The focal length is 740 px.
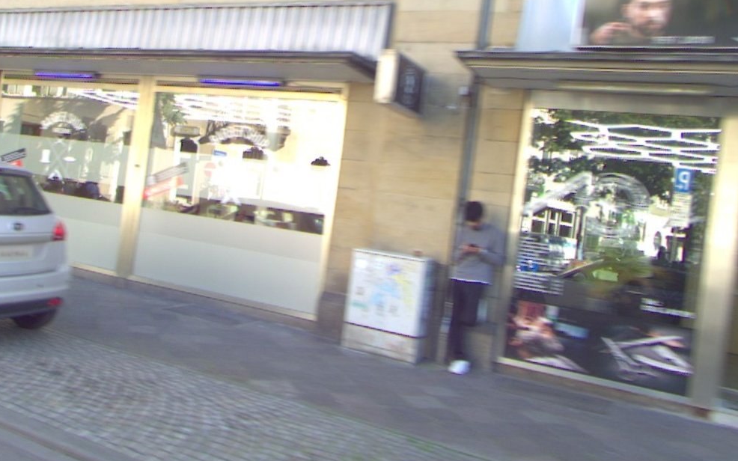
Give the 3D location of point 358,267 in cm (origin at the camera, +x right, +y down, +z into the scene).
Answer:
(-14, 38, 800)

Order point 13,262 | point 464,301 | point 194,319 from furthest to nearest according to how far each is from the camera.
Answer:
point 194,319, point 464,301, point 13,262

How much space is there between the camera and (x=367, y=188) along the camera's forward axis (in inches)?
333

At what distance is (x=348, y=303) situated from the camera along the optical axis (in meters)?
8.23

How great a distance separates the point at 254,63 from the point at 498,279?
341cm

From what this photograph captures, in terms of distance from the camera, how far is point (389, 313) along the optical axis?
784cm

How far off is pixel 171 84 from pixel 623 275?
5863 millimetres

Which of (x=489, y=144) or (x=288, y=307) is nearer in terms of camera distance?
(x=489, y=144)

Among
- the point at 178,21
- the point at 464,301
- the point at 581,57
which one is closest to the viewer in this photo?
the point at 581,57

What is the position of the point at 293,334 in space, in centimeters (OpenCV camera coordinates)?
(-87, 113, 843)

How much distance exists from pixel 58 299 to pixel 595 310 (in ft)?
16.8

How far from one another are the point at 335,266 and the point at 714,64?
4157 mm

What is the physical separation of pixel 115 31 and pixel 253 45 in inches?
91.8

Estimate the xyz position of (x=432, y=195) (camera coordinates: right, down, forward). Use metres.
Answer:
(0.66, -0.37, 8.11)

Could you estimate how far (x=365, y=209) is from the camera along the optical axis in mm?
8473

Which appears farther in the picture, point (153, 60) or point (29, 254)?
point (153, 60)

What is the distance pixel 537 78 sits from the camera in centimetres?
729

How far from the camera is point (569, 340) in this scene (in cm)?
764

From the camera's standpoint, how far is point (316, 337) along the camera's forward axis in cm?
841

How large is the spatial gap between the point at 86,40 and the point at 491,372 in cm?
693

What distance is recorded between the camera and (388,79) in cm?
716

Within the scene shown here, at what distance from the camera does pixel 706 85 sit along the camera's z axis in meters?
6.78

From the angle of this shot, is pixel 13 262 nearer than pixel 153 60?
Yes
